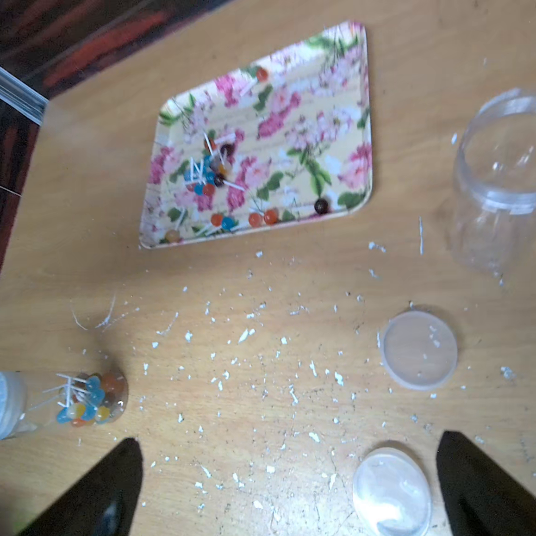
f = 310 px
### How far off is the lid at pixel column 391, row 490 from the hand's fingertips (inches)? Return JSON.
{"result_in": 7.2}

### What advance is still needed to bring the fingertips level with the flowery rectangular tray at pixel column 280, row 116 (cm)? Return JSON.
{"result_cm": 33.7}

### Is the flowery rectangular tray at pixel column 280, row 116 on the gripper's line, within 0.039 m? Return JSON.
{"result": false}

